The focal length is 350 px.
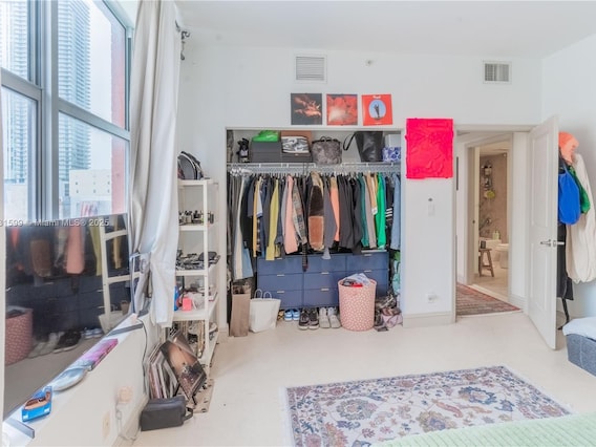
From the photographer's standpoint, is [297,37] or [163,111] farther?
[297,37]

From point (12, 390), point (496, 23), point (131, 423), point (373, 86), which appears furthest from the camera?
point (373, 86)

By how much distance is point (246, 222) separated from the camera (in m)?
3.45

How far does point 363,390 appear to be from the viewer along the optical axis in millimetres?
2280

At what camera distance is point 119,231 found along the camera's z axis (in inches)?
70.4

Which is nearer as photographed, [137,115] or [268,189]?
[137,115]

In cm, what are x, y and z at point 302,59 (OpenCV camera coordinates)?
(5, -155, 328)

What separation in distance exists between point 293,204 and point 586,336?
8.55 ft

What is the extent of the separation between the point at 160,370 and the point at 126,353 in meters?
0.37

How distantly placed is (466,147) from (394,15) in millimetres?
2746

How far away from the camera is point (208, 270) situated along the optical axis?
2504 mm

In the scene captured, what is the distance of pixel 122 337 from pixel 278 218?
6.12 ft

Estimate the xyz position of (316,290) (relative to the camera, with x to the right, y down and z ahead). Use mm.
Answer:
(206, 733, 3805)

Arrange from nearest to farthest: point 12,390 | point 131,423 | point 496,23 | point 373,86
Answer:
point 12,390, point 131,423, point 496,23, point 373,86

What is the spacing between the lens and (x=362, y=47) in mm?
3251

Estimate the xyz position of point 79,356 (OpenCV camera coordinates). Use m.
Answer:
(-0.83, 0.51, 1.36)

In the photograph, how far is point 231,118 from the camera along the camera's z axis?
127 inches

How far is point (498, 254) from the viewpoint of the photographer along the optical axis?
20.9ft

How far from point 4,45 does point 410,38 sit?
2.87m

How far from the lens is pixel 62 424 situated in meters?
1.25

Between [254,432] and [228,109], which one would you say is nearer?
[254,432]

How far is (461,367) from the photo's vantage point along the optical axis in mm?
2571

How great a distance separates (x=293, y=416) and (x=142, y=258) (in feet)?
4.23
